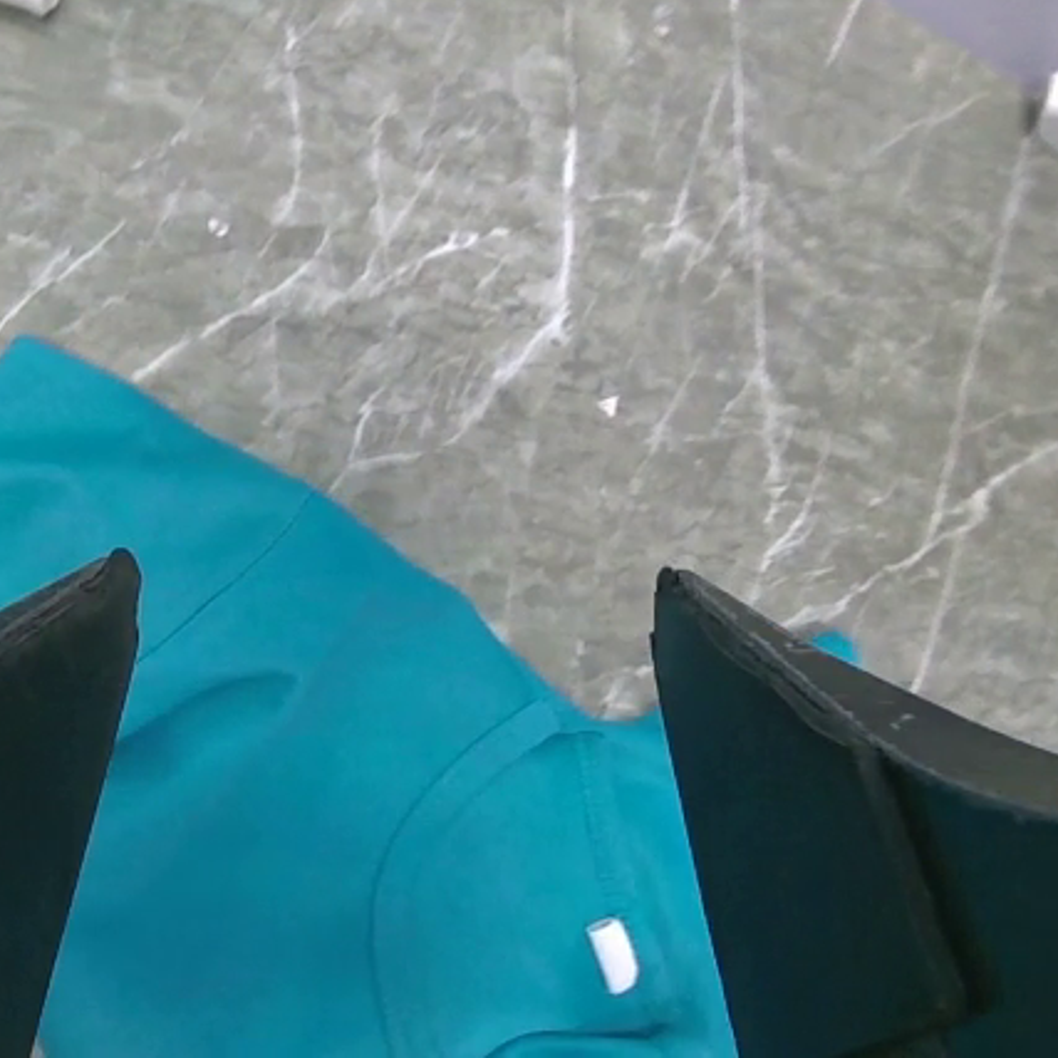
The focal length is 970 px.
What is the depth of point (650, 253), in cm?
43.9
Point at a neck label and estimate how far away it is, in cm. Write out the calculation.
Pixel: (613, 952)
Endpoints: (603, 919), (627, 990)
Size in pixels = √((627 − 603)² + (990 − 919)²) = 75 px
True size ≈ 2.9 cm
Depth = focal length × true size ÷ size in pixels = 970 × 2.9 ÷ 75 = 37.5 cm
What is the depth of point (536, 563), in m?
0.389
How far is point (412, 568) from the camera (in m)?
0.347
